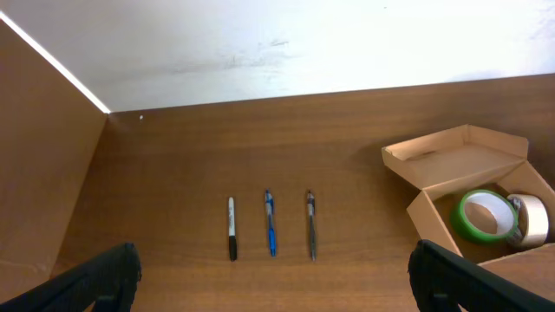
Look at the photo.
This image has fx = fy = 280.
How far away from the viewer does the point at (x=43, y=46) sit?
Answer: about 0.608 m
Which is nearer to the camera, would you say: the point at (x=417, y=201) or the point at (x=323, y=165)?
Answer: the point at (x=417, y=201)
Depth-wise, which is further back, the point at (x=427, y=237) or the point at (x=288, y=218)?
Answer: the point at (x=288, y=218)
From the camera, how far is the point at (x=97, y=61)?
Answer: about 0.647 m
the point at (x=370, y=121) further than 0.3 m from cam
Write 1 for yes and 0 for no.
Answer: 1
